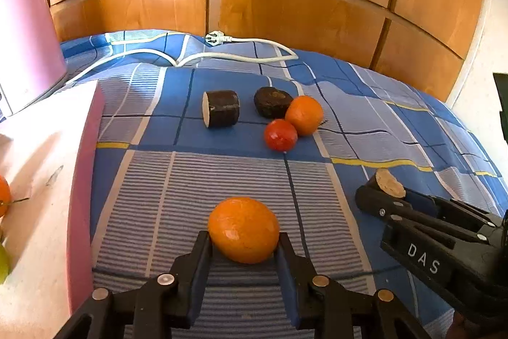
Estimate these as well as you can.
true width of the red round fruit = 3cm
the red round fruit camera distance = 17cm
